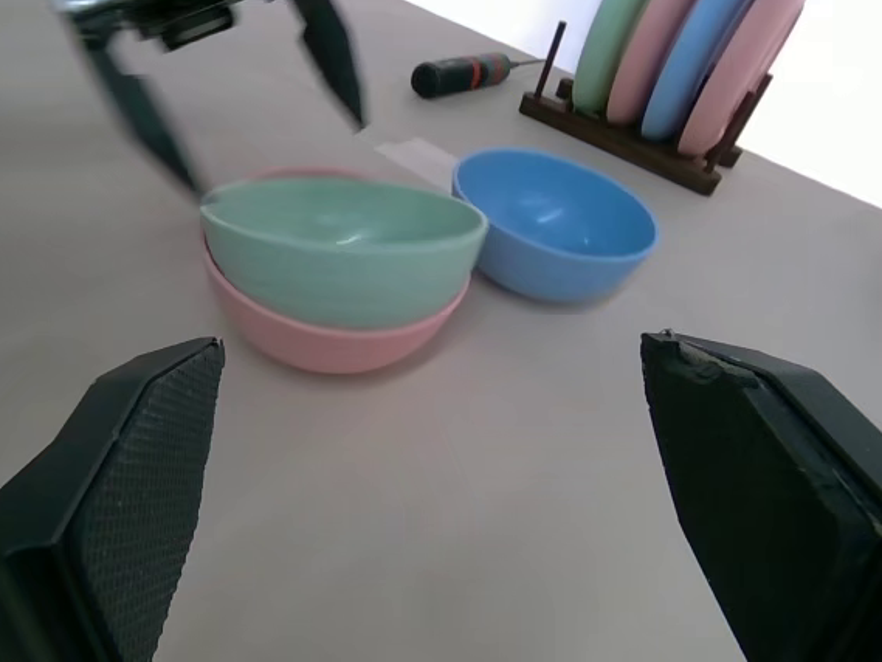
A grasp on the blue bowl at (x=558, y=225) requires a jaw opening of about eleven centimetres.
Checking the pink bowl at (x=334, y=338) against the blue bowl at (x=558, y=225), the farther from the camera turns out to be the blue bowl.
